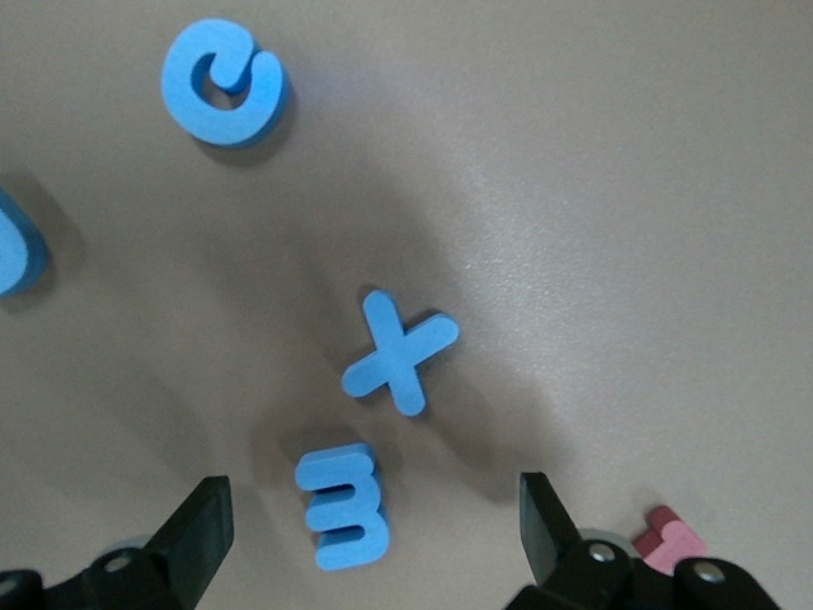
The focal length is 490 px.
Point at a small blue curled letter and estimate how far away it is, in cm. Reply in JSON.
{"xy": [216, 47], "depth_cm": 12.9}
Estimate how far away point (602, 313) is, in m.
0.15
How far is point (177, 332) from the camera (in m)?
0.15
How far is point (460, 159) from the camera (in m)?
0.14
